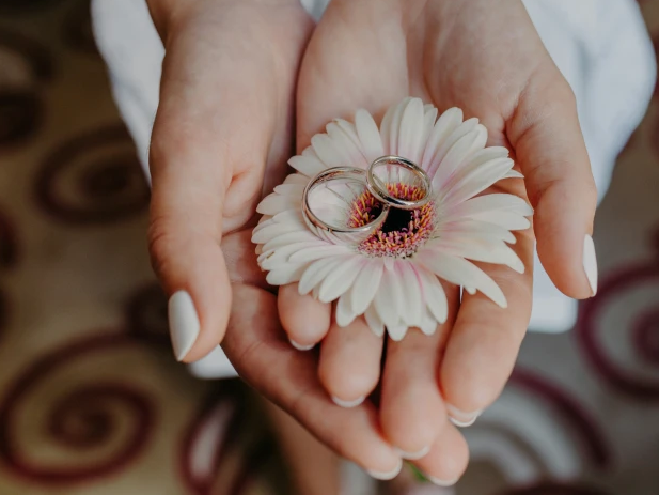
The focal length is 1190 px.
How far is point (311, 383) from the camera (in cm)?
27.4
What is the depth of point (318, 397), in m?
0.27
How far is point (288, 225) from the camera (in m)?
0.30
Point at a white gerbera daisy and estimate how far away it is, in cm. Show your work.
Pixel: (402, 235)
Edges: (263, 269), (521, 175)
Size in the image = sqrt((521 - 263)^2 + (269 - 175)^2) = 275 px
Physical size: about 7.0 cm
Distance from the camera = focal length * physical size / size in the image = 1190 * 7.0 / 275 = 30.3 cm
